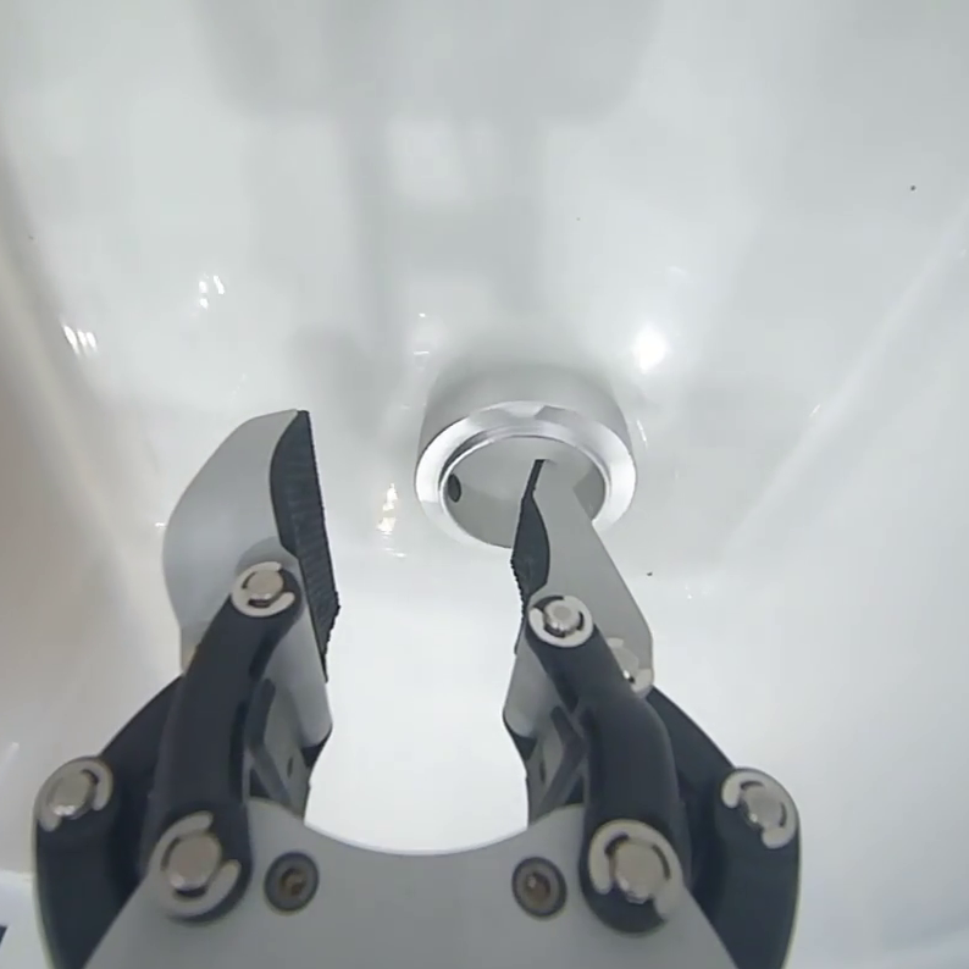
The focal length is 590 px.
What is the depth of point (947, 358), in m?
0.115
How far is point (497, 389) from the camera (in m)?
0.128
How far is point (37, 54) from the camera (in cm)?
9.2
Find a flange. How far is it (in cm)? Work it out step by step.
Position in the image: (489, 426)
Edges: (415, 476), (626, 433)
Size in the image = √((626 − 415)² + (476 − 433)²) = 215 px
Real size ≈ 4.7 cm
Depth = focal length × real size ÷ size in the image = 590 × 4.7 ÷ 215 = 12.9 cm
